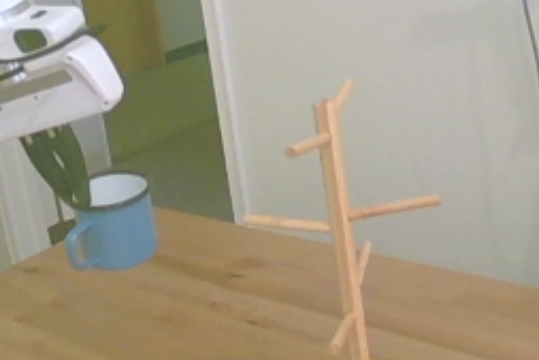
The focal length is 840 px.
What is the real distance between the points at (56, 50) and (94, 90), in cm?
5.3
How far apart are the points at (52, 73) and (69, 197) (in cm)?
14.6
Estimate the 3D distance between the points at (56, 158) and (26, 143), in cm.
3.5
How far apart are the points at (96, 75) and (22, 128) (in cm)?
11.0
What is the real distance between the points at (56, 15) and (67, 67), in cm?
5.7
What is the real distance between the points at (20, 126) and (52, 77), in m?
0.07
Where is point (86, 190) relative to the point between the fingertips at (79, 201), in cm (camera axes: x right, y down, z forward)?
0.8, -1.2, -0.4
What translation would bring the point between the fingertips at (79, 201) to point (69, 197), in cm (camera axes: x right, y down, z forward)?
-0.9, -0.6, -1.1
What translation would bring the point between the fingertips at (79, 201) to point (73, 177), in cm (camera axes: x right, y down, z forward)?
-0.1, -2.7, -2.6
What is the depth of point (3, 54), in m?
0.80
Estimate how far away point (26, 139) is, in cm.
87.5
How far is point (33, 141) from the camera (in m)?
0.87
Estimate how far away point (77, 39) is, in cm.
83.1
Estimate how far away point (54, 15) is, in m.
0.83
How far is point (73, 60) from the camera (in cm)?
80.3
